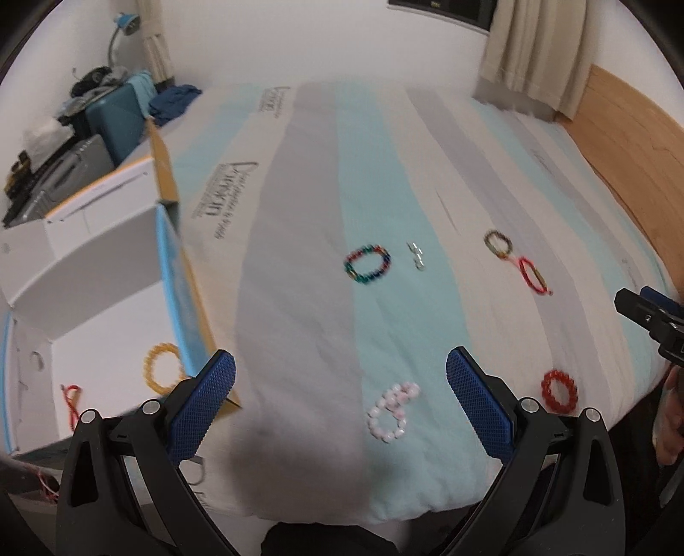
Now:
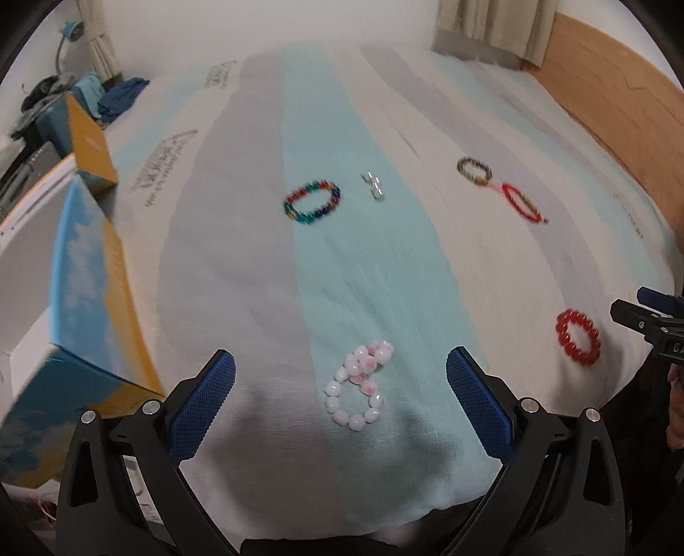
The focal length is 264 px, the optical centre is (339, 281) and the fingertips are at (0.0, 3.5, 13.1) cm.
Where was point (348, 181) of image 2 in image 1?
[396, 248]
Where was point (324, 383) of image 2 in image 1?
[368, 408]
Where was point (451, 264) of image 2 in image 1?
[468, 328]
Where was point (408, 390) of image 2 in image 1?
[426, 418]
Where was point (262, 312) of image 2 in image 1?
[327, 352]
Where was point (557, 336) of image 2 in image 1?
[541, 390]
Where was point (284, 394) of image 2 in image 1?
[338, 414]
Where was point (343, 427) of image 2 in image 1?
[378, 440]
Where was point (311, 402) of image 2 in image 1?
[358, 421]
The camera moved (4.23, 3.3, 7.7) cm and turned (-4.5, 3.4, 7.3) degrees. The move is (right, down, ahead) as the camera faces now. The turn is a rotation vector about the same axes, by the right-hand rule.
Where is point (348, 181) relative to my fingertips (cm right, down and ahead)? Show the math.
Match in image 1: (396, 248)
Lens distortion: too large to triangulate
Estimated depth ≈ 30.4 cm
Right of the camera ≈ 1.0 cm
Down from the camera ≈ -12.2 cm
From the fingertips = (right, down, depth) − fingertips = (1.0, -12.2, 30.4) − (0.0, 3.5, 13.1) = (1.0, -15.7, 17.3) cm
Is that point where the fingertips would close? no
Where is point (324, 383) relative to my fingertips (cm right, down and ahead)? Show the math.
Match in image 1: (368, 408)
Lens distortion: too large to triangulate
Estimated depth ≈ 18.6 cm
Right of the camera ≈ -1.2 cm
Down from the camera ≈ 7.6 cm
From the fingertips = (right, down, depth) − fingertips = (-1.2, 7.6, 18.6) − (0.0, 3.5, 13.1) = (-1.2, 4.1, 5.5) cm
Is that point where the fingertips would close? no
